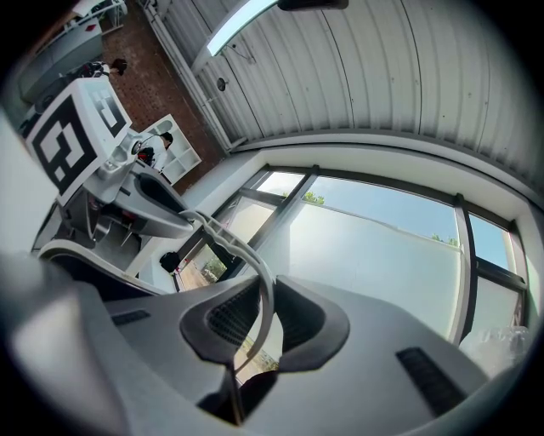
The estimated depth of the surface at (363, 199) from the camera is 1096 mm.
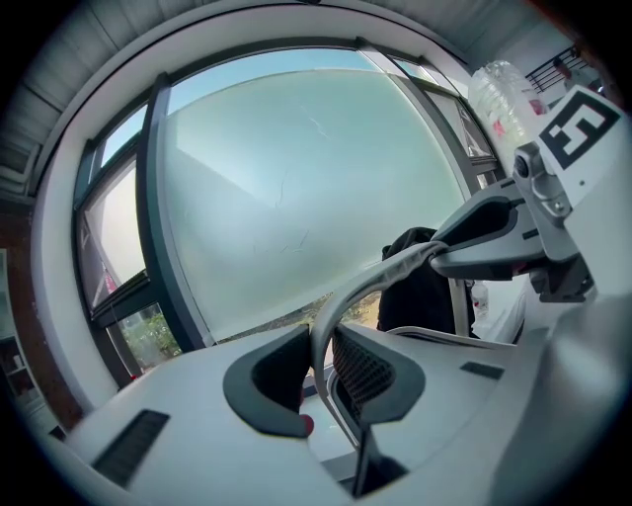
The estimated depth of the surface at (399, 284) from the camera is 375 mm.
